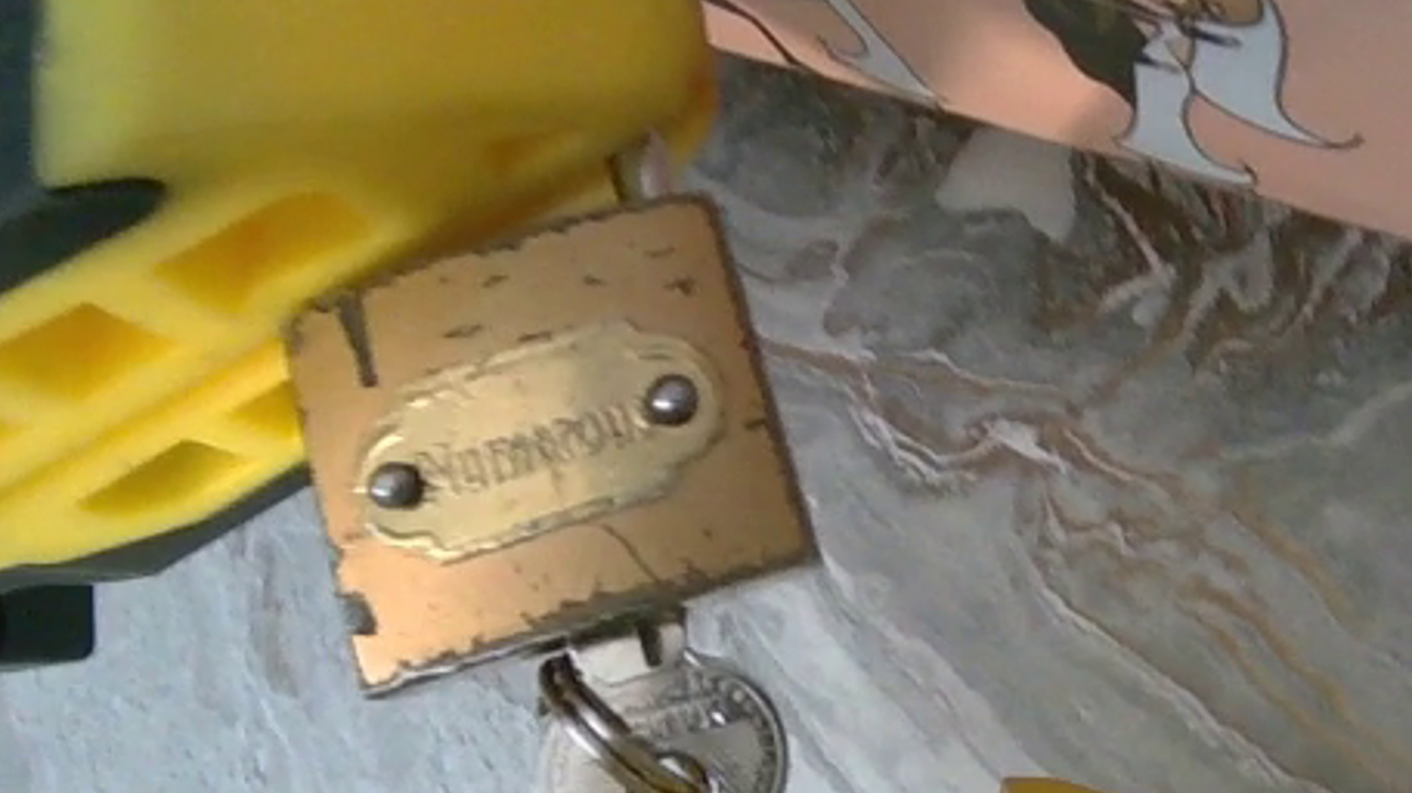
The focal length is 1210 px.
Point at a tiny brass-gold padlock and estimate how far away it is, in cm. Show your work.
Location: (540, 416)
Endpoints: (322, 502), (759, 374)
Size in pixels = √((759 − 322)² + (502 − 374)²) = 455 px
Physical size ≈ 2.8 cm
Distance = focal length × physical size ÷ size in pixels = 1210 × 2.8 ÷ 455 = 7.4 cm
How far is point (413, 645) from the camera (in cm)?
7.3
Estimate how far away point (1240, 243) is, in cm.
13.8
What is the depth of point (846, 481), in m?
0.161
